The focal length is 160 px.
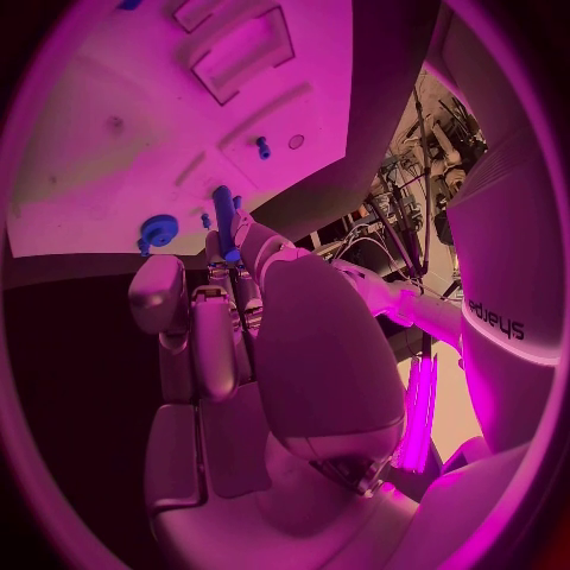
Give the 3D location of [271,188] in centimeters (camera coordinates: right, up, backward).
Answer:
(-1.7, 13.7, -26.4)

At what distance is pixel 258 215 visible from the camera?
0.35 metres

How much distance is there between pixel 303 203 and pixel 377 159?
20.8 centimetres

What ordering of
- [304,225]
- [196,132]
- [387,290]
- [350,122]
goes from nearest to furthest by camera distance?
1. [196,132]
2. [350,122]
3. [387,290]
4. [304,225]

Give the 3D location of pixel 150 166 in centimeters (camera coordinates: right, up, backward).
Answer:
(-13.7, 9.9, -11.6)

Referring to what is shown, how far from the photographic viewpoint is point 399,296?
1.413 feet

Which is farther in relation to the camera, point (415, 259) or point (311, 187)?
point (415, 259)

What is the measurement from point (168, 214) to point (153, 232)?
0.03 meters

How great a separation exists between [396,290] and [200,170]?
1.823ft

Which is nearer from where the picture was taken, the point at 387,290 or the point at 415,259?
the point at 387,290

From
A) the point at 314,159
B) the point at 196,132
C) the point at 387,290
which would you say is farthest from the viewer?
the point at 387,290

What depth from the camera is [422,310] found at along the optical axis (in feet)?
1.25

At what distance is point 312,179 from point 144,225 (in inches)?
12.38

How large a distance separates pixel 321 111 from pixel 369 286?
1.176 feet

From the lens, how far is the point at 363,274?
383mm

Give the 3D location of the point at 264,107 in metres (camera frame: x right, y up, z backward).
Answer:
(-0.017, 0.142, -0.121)

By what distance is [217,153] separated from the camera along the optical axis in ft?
0.50

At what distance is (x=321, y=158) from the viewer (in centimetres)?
23.6

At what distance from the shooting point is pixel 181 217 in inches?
8.64

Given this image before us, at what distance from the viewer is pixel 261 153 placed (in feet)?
0.51

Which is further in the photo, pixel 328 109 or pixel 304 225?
pixel 304 225

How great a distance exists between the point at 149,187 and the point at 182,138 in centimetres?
6.8

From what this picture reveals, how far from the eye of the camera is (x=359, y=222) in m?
1.25
